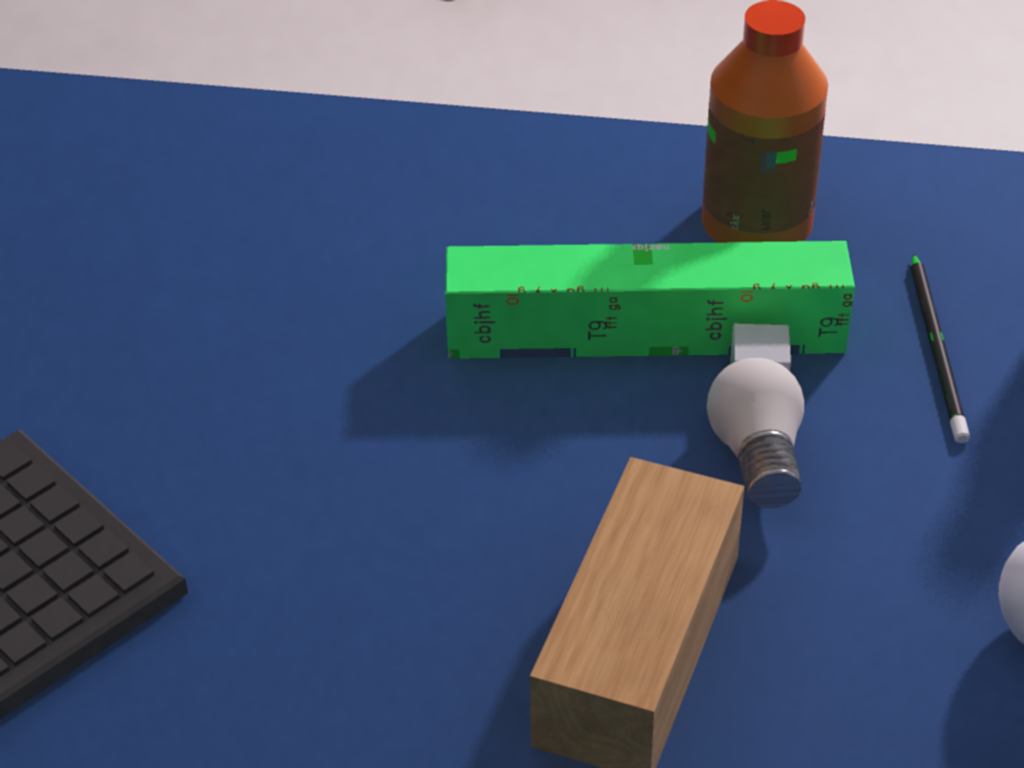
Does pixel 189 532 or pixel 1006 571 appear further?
pixel 189 532

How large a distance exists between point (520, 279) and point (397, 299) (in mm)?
86

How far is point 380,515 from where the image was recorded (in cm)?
95.6

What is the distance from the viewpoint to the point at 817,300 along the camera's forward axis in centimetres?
100.4

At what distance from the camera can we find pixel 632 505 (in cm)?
89.4

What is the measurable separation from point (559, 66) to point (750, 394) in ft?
4.452

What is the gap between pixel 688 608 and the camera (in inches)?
33.55

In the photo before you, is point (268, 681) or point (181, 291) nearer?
point (268, 681)

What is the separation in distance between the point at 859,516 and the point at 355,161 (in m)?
0.364

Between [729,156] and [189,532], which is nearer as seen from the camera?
[189,532]

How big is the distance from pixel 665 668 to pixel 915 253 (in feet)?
1.137

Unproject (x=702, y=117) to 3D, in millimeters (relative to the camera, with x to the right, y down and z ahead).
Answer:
(202, -282, 2190)

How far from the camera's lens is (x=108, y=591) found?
2.964 ft

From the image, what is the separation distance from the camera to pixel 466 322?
3.324 feet

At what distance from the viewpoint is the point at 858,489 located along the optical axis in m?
0.964

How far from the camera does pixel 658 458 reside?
980 mm

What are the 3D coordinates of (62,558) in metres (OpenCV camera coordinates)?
(-0.199, 0.077, 0.917)
